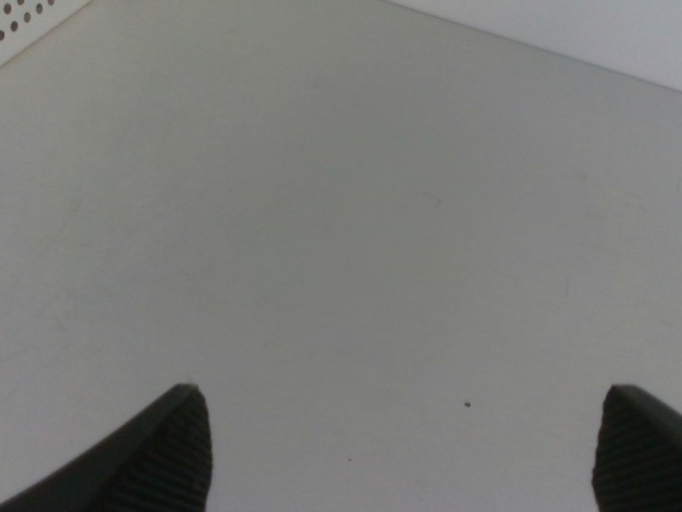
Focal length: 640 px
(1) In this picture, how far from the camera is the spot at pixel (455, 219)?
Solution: Somewhere near 43.1 centimeters.
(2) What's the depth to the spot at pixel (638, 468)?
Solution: Around 10.0 centimeters.
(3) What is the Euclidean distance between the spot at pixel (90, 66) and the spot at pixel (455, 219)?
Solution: Best guess: 35.9 centimeters.
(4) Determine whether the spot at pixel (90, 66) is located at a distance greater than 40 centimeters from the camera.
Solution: Yes.
